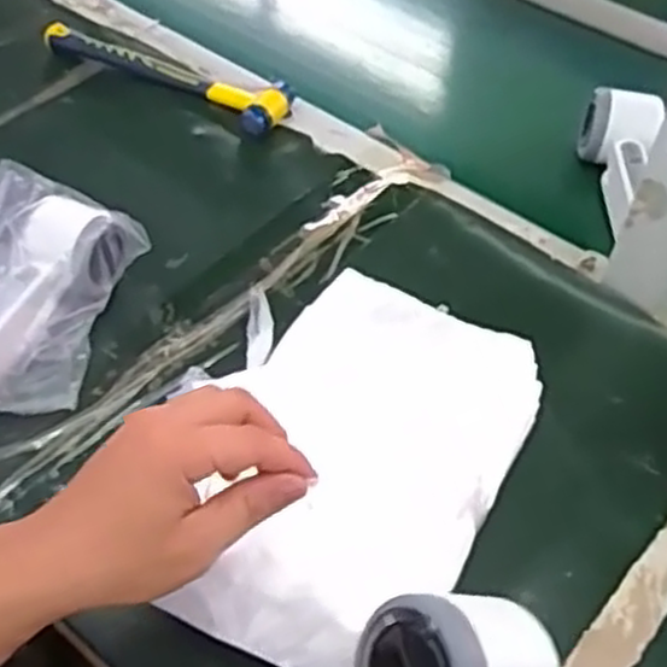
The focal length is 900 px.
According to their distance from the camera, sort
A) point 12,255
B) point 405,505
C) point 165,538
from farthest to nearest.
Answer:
point 12,255 → point 405,505 → point 165,538

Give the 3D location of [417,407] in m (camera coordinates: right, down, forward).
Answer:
(0.048, 0.043, 0.531)

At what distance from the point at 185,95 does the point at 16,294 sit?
0.293m

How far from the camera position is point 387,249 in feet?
2.170

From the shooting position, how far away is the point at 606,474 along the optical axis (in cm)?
55.2

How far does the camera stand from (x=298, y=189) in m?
0.715

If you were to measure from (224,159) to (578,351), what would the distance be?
0.324 meters

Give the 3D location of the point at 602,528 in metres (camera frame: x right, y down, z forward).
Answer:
(0.154, 0.113, 0.530)

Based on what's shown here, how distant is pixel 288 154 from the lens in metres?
0.744

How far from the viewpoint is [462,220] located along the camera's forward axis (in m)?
0.666

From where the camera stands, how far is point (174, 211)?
693 mm

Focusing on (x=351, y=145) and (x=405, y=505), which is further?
(x=351, y=145)

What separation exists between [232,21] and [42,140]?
3.811 ft

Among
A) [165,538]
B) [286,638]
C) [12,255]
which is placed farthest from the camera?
[12,255]

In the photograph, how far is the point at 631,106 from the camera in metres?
0.723

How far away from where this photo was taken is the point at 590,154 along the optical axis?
74.8 cm

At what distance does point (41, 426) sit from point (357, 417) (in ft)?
0.650

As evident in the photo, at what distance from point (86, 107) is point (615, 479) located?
53.3 cm

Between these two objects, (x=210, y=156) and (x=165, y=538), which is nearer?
(x=165, y=538)

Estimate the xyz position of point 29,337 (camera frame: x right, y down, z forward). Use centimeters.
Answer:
(-19.2, 0.2, 56.0)

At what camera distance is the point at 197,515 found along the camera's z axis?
0.383m

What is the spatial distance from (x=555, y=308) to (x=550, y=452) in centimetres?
10.9
